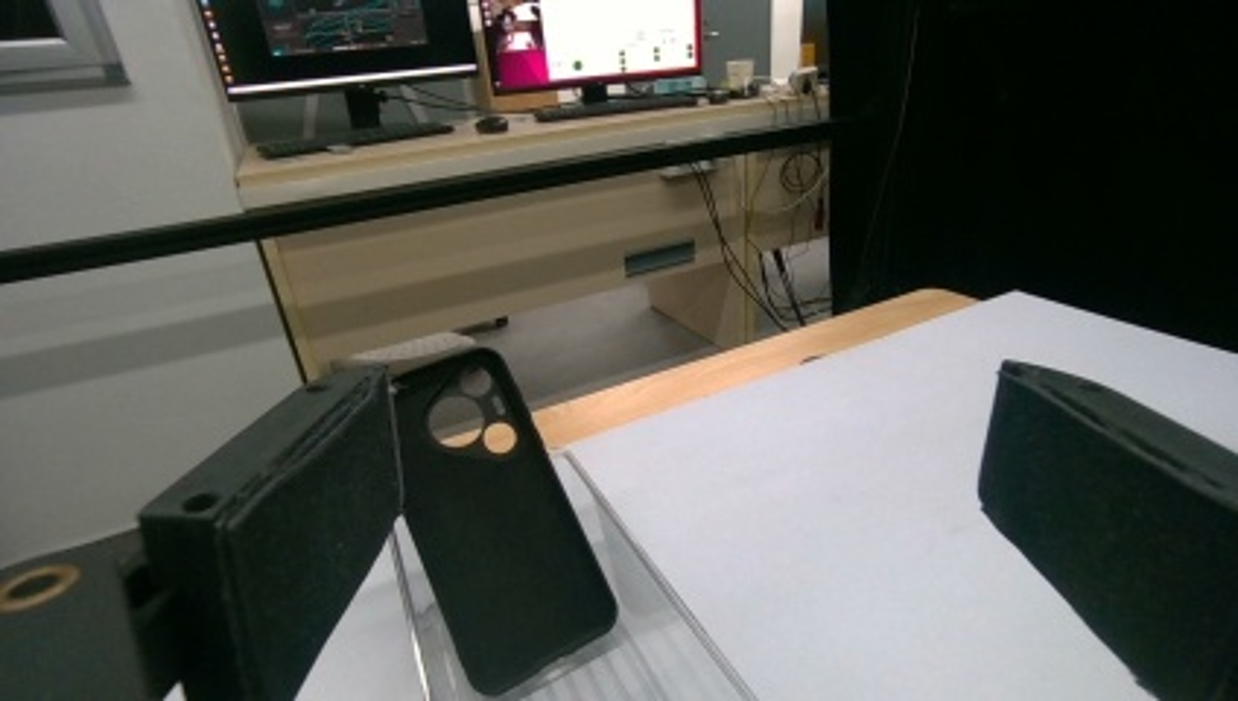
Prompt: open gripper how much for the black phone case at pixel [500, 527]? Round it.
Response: 8 centimeters.

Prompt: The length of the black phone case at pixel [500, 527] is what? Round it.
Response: 16 centimeters.

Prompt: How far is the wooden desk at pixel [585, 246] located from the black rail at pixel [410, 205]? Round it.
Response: 58 centimeters.

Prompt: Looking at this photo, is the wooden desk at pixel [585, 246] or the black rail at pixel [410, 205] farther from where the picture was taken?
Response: The wooden desk.

